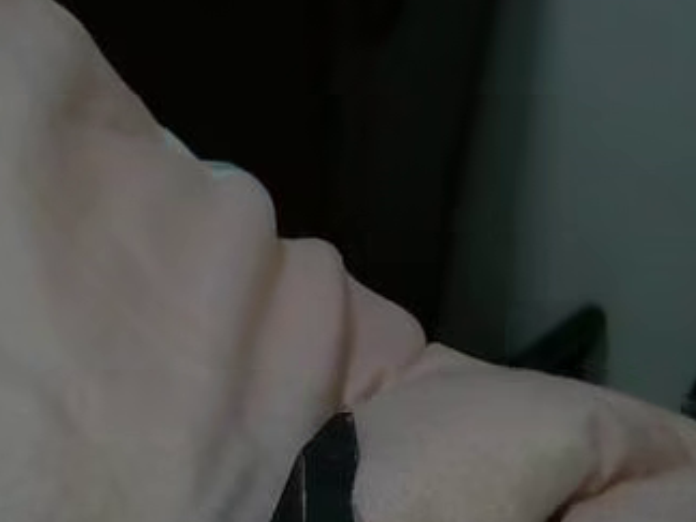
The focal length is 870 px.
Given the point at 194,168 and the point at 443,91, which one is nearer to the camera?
the point at 194,168

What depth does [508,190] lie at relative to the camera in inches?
40.84

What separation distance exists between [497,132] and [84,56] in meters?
0.874

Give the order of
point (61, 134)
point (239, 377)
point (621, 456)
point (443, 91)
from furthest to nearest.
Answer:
1. point (443, 91)
2. point (61, 134)
3. point (239, 377)
4. point (621, 456)

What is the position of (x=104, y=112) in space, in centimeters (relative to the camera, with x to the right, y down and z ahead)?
(-4.6, -2.8, 16.6)

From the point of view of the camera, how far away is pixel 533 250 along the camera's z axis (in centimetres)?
104.9

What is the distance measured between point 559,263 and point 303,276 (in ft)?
3.044

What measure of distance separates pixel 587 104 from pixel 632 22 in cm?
9.0

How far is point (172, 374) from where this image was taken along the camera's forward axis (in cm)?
11.1

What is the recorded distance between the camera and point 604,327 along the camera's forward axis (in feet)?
3.406

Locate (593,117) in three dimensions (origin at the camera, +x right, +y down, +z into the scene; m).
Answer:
(0.256, -0.149, 0.945)

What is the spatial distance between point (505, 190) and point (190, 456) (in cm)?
96.7

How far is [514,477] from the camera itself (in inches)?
3.04

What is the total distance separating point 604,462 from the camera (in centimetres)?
8.0

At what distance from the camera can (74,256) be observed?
12.4cm

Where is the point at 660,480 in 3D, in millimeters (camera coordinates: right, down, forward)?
(28, 20, 79)

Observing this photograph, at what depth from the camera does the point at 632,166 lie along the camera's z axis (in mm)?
941

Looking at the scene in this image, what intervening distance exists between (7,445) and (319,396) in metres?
0.042

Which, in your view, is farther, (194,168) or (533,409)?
(194,168)

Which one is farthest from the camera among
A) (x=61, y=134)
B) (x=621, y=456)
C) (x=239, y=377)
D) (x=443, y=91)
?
(x=443, y=91)

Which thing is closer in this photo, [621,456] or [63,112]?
[621,456]

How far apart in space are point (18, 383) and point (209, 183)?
0.067 m

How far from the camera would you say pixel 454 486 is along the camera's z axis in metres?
0.078
